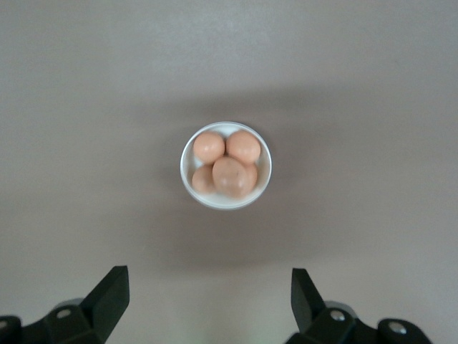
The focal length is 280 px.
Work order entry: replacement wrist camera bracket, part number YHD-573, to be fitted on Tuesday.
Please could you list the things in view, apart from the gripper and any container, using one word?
Eggs
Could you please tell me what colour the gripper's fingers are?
The gripper's fingers are black.
Quick one: in the hand's frame, is the bowl near (262, 187) up or down from the tool line, and how far?
Up: 1.6 cm
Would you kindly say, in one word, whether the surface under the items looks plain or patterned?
Plain
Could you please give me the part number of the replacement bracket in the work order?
Part number YHD-573
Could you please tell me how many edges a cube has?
Twelve edges
fingertips to the bowl near (262, 187), forward component along the approach axis only?
21.5 cm
